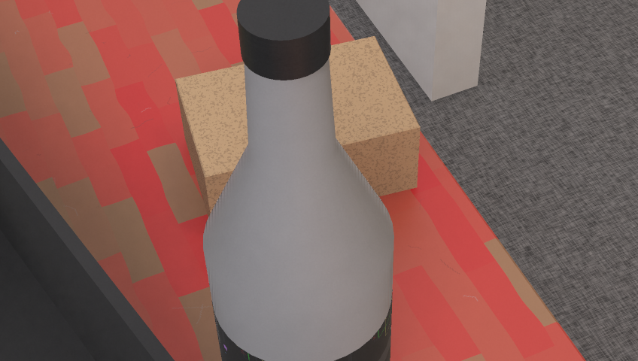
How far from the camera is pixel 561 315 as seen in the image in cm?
167.7

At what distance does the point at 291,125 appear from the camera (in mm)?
379

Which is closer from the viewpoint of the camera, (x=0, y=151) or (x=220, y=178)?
(x=0, y=151)

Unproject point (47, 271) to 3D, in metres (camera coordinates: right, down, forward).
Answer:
(-0.148, 0.050, 0.614)

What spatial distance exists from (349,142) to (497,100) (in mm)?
1364

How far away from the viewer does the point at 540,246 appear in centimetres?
176.5

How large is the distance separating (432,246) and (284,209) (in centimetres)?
28.8

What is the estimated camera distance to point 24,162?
734mm

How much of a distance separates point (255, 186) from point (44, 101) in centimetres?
40.6

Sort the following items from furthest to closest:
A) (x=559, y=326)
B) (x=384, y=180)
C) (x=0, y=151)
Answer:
1. (x=384, y=180)
2. (x=559, y=326)
3. (x=0, y=151)

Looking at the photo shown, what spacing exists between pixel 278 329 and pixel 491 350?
0.754ft

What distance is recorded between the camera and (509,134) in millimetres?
1929

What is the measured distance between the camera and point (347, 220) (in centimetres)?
41.4

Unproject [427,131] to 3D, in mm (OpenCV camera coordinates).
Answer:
(188, -84, 1939)

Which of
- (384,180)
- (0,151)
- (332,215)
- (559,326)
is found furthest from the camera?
(384,180)

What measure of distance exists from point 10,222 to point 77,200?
74 mm

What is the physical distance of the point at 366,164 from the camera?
678 mm

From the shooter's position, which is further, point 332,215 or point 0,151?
point 0,151

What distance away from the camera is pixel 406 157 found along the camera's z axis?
2.245ft

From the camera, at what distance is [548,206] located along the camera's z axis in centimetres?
181.9

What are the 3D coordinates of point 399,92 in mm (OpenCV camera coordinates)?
(50, -54, 687)
